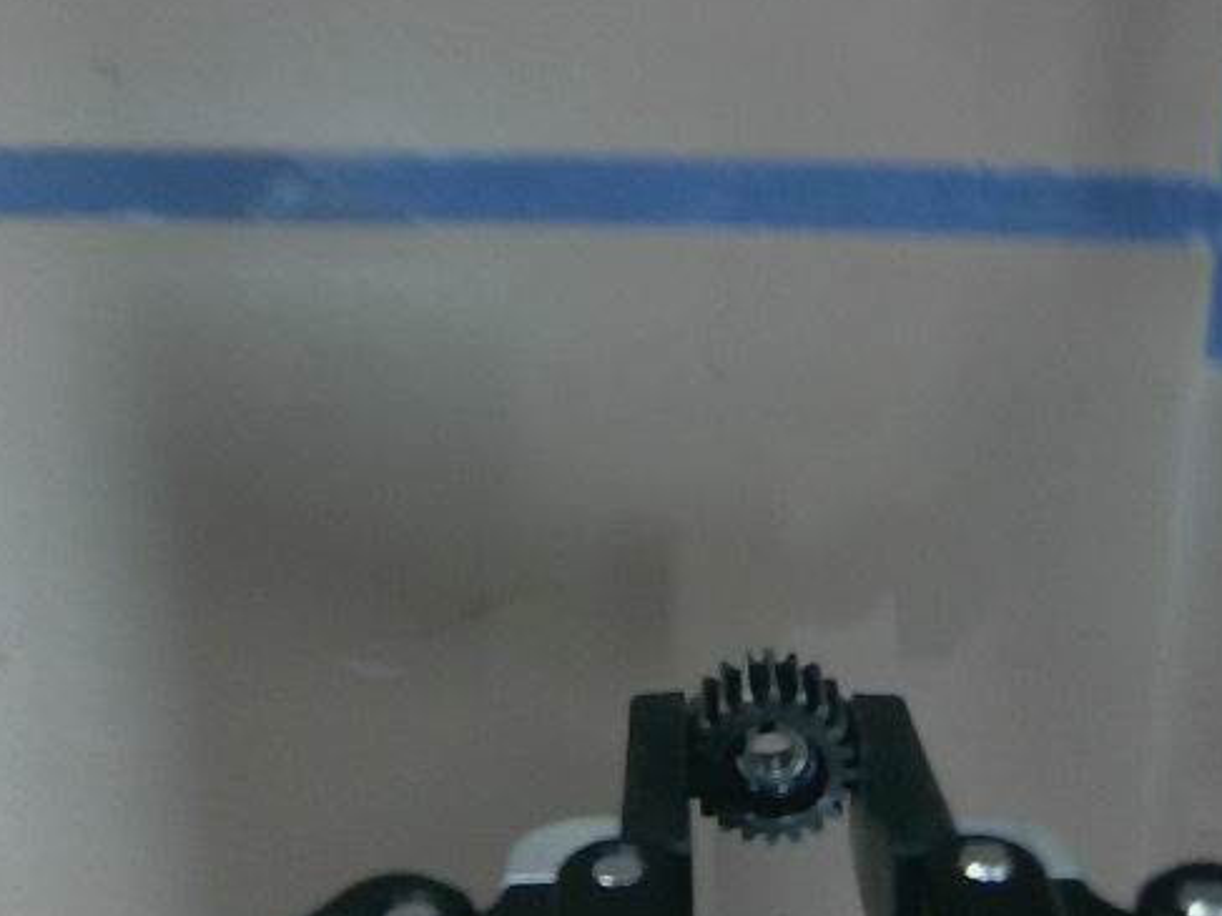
<question>Any idea how wide the small black toothed bearing gear is? No need to be exact. Don't use digits.</question>
<answer>Two centimetres</answer>
